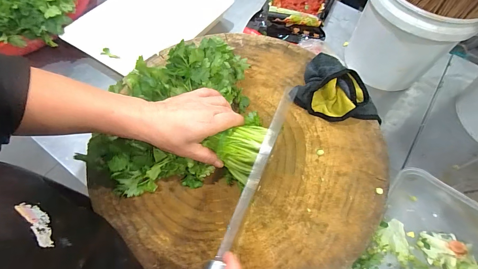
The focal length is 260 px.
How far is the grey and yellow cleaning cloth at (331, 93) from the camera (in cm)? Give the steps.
Edges: (304, 78), (381, 120)
Actual span ≈ 14.5 cm
Span in the image = √((381 - 304)² + (120 - 78)²) = 88 px
Depth = focal length × actual span / span in the image = 260 × 14.5 / 88 = 42.8 cm
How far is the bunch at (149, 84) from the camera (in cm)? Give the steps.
Edges: (74, 155), (257, 155)
Actual span ≈ 26.3 cm
Span in the image = 257 - 74 = 183 px
Depth = focal length × actual span / span in the image = 260 × 26.3 / 183 = 37.4 cm
